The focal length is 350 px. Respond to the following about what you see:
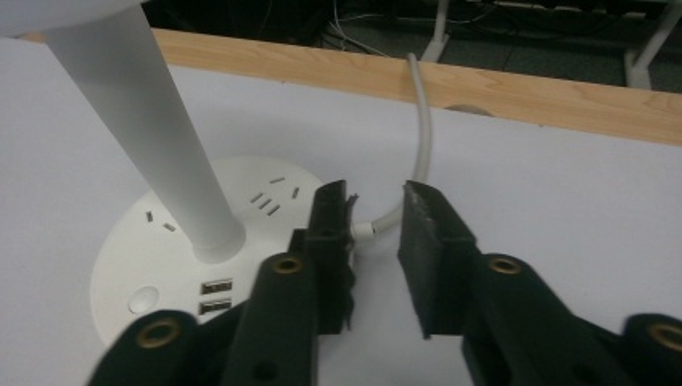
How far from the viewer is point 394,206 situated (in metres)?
0.205

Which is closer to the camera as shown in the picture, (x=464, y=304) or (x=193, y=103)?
(x=464, y=304)

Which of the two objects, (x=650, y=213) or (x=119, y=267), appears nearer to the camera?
(x=119, y=267)

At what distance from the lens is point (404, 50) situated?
62.76 inches

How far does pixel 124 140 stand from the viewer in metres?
0.105

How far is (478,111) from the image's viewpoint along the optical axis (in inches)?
11.38

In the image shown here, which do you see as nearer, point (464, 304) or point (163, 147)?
point (464, 304)

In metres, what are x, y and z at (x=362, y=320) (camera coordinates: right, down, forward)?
(0.010, 0.060, 0.162)

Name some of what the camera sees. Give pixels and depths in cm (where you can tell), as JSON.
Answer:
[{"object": "stem", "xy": [152, 131], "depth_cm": 10.3}, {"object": "white cable", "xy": [422, 121]}]

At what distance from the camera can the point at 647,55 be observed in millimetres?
1294

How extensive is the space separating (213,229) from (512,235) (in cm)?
15.1

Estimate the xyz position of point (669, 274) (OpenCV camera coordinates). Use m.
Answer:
(0.160, 0.040, 0.169)

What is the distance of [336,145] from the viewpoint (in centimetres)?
24.2

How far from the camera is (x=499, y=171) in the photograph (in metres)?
0.218

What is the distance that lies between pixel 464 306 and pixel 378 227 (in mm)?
96

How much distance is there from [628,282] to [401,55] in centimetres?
155.4

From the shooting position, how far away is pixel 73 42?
0.081 metres

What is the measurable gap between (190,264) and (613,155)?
0.838 feet
